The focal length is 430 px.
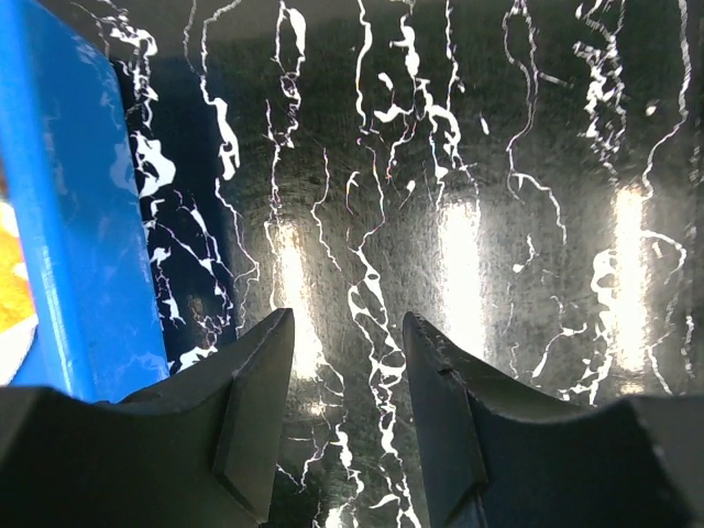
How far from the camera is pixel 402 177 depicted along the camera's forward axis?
28.1cm

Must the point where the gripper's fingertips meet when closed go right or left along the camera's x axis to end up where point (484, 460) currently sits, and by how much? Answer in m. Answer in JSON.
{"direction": "right", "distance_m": 0.021}

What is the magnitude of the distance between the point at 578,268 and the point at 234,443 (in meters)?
0.269

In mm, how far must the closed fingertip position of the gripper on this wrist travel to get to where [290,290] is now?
156

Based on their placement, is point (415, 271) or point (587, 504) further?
point (415, 271)

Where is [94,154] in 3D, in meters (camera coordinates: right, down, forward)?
(-0.148, -0.065, 0.243)

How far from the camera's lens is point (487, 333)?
0.296 metres

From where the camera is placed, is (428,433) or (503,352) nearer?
(428,433)

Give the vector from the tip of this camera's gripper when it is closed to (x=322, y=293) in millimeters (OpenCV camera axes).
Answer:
(-19, -2, 149)

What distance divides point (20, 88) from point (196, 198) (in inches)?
5.24

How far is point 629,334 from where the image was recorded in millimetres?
290

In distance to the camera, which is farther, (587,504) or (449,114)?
(449,114)

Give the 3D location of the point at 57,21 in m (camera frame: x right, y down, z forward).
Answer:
(-0.158, -0.132, 0.227)

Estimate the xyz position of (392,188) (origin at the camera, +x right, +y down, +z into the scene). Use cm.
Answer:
(2.5, -5.2, 28.3)

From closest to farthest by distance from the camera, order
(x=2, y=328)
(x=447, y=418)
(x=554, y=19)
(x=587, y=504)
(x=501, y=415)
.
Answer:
(x=587, y=504) < (x=501, y=415) < (x=447, y=418) < (x=554, y=19) < (x=2, y=328)

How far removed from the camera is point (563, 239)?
11.10 inches

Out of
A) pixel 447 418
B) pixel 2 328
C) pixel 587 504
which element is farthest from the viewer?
pixel 2 328

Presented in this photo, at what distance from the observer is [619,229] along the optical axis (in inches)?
10.97

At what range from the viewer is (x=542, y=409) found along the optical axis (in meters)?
0.069

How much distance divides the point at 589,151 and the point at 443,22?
4.82 inches

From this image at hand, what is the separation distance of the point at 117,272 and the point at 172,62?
0.463ft

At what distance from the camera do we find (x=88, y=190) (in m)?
0.231

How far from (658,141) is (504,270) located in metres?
0.124

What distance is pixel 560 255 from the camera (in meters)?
0.284

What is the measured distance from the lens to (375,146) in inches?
10.98

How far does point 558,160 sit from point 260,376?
0.250 m

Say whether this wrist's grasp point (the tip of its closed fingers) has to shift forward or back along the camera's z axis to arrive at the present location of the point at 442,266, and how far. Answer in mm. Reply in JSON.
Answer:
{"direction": "forward", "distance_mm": 141}
